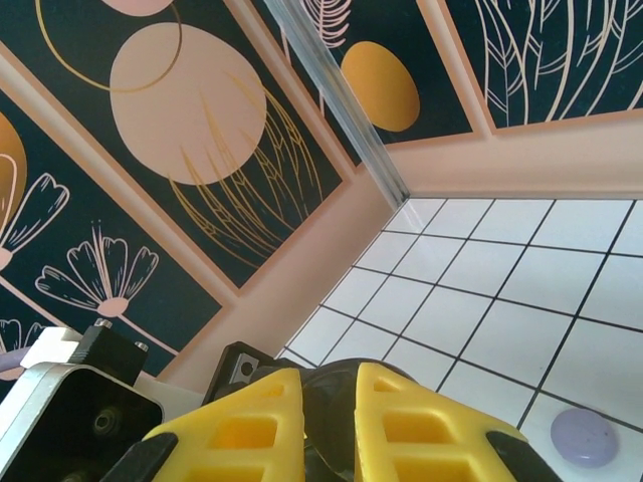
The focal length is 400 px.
Q: which of the point at [537, 273] and the point at [155, 165] does the camera see from farther away
A: the point at [155, 165]
Q: Which lies at a shorter distance from the camera: the point at [145, 93] or the point at [591, 256]?
A: the point at [591, 256]
Q: The point at [605, 460] and the point at [450, 96]: which of them is farther from the lens?
A: the point at [450, 96]
Q: I'd like the distance from the camera to the point at [78, 320].
A: about 58.5 centimetres
